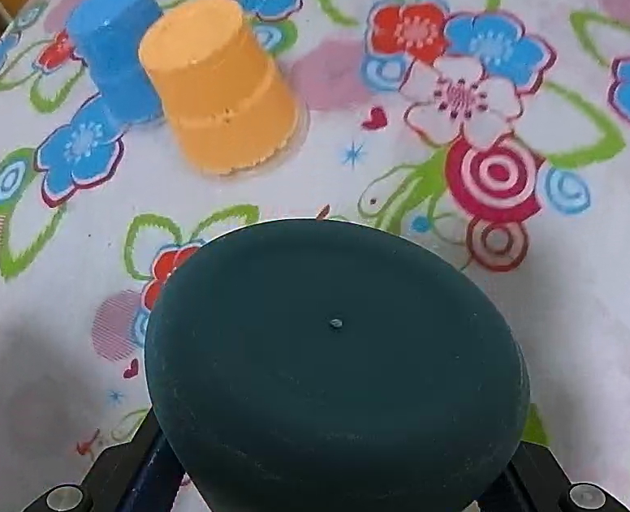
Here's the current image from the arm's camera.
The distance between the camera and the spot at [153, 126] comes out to 30.0 cm.
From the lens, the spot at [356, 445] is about 6.2 cm away.
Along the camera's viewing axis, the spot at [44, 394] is 23.1 cm out.
